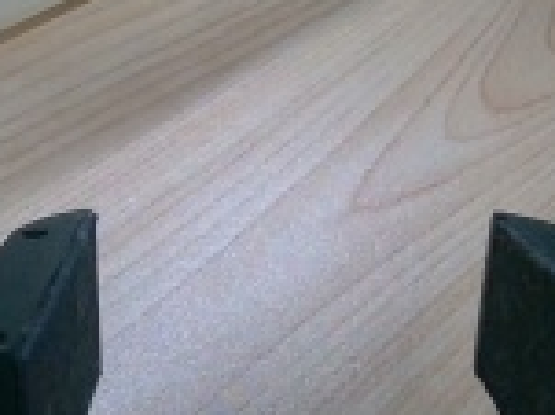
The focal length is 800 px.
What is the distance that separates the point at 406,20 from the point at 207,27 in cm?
4.9

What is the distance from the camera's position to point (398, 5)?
0.202 metres

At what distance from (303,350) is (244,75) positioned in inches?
2.75

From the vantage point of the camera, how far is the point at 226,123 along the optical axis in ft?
0.547

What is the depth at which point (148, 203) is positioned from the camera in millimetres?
150

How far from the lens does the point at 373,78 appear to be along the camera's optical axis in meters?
0.182

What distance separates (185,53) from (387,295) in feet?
0.243

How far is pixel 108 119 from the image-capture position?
0.163 meters

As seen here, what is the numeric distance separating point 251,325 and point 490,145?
0.070 metres

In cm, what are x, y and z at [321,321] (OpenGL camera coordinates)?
(0.7, -2.0, -13.8)

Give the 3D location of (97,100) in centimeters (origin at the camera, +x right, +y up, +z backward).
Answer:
(-3.8, 2.2, -16.6)

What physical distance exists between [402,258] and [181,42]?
73mm

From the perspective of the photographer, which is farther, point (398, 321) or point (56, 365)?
point (398, 321)

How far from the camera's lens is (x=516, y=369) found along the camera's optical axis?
9.4cm

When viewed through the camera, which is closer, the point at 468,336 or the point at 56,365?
the point at 56,365

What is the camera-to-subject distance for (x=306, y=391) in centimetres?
12.9

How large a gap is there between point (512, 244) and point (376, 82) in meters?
0.093

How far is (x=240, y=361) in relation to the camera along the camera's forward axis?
13.1 centimetres

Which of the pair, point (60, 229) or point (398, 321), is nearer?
point (60, 229)

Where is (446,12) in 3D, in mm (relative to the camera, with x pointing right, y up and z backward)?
(41, 48, -202)

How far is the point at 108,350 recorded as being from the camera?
0.422 feet
